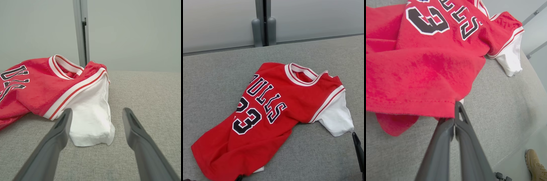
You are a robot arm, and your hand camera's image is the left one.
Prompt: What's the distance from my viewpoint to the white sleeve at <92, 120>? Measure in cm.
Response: About 18.2 cm.

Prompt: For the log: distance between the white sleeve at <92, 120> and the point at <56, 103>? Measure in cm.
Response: Roughly 6.5 cm in a straight line.

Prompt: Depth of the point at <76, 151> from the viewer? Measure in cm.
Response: I'd estimate 16.9 cm.

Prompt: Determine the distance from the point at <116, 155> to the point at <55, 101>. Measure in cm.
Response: Estimated: 11.9 cm.

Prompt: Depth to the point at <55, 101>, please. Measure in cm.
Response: Around 20.1 cm.

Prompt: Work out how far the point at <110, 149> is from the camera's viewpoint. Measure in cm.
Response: Approximately 16.9 cm.

